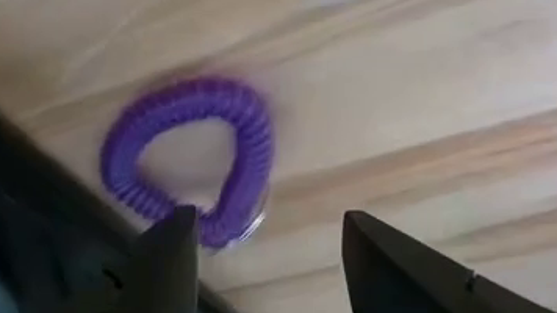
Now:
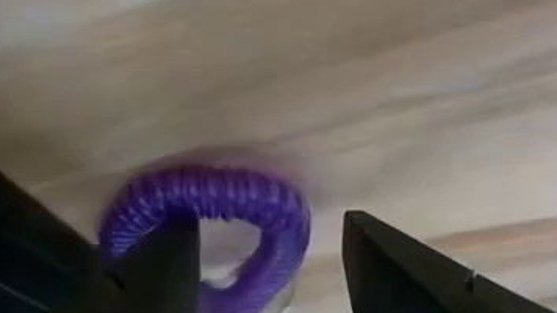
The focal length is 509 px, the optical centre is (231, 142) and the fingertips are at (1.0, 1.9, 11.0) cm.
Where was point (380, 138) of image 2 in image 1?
[300, 50]
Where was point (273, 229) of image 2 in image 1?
[242, 143]
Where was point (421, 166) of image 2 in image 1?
[343, 78]
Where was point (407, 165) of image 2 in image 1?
[330, 77]
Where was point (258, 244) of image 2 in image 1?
[233, 161]
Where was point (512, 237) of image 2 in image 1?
[446, 154]
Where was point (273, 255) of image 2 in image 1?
[244, 172]
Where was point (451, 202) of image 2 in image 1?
[380, 114]
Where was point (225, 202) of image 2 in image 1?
[198, 118]
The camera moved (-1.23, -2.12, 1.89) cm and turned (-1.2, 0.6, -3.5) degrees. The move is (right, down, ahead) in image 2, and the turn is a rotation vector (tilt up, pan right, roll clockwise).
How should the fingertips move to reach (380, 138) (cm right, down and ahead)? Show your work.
Same point in image 1: (300, 50)
Lens distortion: small
With the camera's turn undone = (300, 50) rotated by (1.2, -0.6, 3.5) degrees = (301, 43)
Disparity in y = 43 − 138 = -95 px
Pixels from centre = 43 − 142 = -99 px
Depth = (focal length × move down − pixels from centre × move ahead) / disparity = (509 × (-2.12) − (-99) × 1.89) / (-95) = (-1079.08 − (-187.11)) / (-95) = -891.97 / (-95) = 9.4 cm
Right of the camera = (x − centre x) × depth / focal length = (380 − 231) × 9.4 / 509 = 2.8 cm
Down from the camera = (y − centre y) × depth / focal length = (138 − 142) × 9.4 / 509 = -0.1 cm
Offset = (right, down, depth) − fingertips = (2.8, -0.1, 9.4) − (1.0, 1.9, 11.0) = (1.8, -2.0, -1.6) cm
Between the fingers? no
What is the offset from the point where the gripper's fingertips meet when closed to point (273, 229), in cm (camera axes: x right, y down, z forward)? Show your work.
Same point in image 1: (242, 143)
Lens distortion: small
With the camera's turn undone = (242, 143) rotated by (1.2, -0.6, 3.5) degrees = (237, 133)
Disparity in y = 133 − 229 = -96 px
Pixels from centre = 133 − 142 = -9 px
Depth = (focal length × move down − pixels from centre × move ahead) / disparity = (509 × (-2.12) − (-9) × 1.89) / (-96) = (-1079.08 − (-17.01)) / (-96) = -1062.07 / (-96) = 11.1 cm
Right of the camera = (x − centre x) × depth / focal length = (273 − 231) × 11.1 / 509 = 0.9 cm
Down from the camera = (y − centre y) × depth / focal length = (229 − 142) × 11.1 / 509 = 1.9 cm
Offset = (right, down, depth) − fingertips = (0.9, 1.9, 11.1) − (1.0, 1.9, 11.0) = (-0.1, 0.0, 0.1) cm
Between the fingers? yes
